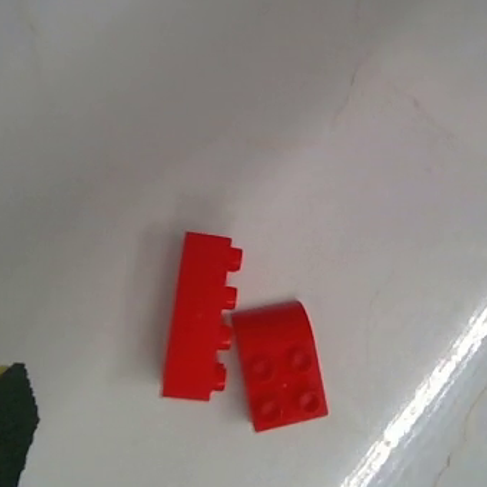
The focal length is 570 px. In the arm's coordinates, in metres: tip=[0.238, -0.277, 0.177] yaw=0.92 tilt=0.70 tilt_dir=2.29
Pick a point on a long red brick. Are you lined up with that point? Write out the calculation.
Long red brick: at (199, 315)
Going straight down, the gripper lands at: (231, 348)
Error right in the picture: about -0.014 m
Error up in the picture: about 0.013 m
Picture right, in the arm's axes = (cos(yaw), sin(yaw)) = (cos(0.92), sin(0.92)) = (0.606, 0.796)
Picture up, in the arm's axes = (-sin(yaw), cos(yaw)) = (-0.796, 0.606)
Move = error right * picture right + error up * picture up = -0.014 * (0.606, 0.796) + 0.013 * (-0.796, 0.606) = (-0.019, -0.003) m
Target = tip + move = (0.238, -0.277) + (-0.019, -0.003) = (0.219, -0.280) m
Distance to move = sqrt((-0.019)^2 + (-0.003)^2) = 0.019 m
Lined up (within 0.02 m)? 0.019 < 0.02, so yes
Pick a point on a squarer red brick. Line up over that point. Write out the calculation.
Squarer red brick: at (278, 365)
Going straight down, the gripper lands at: (231, 348)
Error right in the picture: about 0.018 m
Error up in the picture: about -0.007 m
Picture right, in the arm's axes = (cos(yaw), sin(yaw)) = (cos(0.92), sin(0.92)) = (0.606, 0.796)
Picture up, in the arm's axes = (-sin(yaw), cos(yaw)) = (-0.796, 0.606)
Move = error right * picture right + error up * picture up = 0.018 * (0.606, 0.796) + (-0.007) * (-0.796, 0.606) = (0.016, 0.010) m
Target = tip + move = (0.238, -0.277) + (0.016, 0.010) = (0.254, -0.267) m
Distance to move = sqrt(0.016^2 + 0.010^2) = 0.019 m
Lined up before moving (within 0.02 m)? 0.019 < 0.02, so yes
